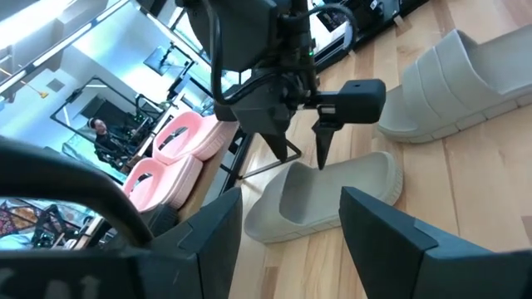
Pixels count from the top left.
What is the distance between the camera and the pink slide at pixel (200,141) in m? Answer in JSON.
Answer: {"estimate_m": 0.366}
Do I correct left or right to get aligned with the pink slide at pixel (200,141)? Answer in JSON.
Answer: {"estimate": "left"}
